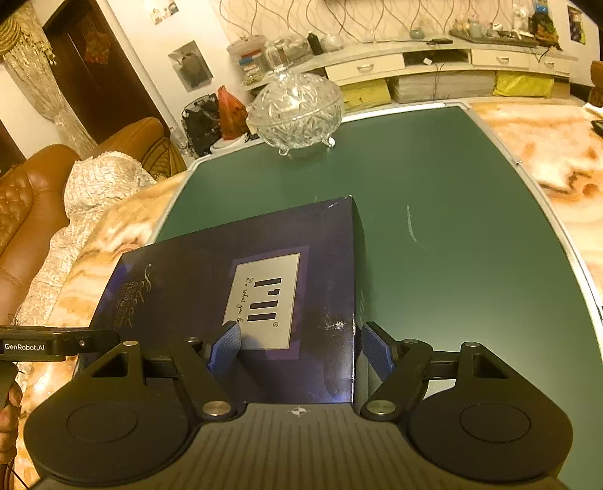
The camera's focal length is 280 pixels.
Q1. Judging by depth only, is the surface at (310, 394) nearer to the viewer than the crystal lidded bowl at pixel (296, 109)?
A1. yes

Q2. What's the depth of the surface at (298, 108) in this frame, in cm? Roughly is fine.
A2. 36 cm

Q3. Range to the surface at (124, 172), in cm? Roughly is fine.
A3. 104 cm

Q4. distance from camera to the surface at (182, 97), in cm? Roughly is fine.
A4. 173 cm

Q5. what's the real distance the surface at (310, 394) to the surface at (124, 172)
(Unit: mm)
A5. 1291 mm

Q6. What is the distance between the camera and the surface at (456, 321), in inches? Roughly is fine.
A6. 8 in

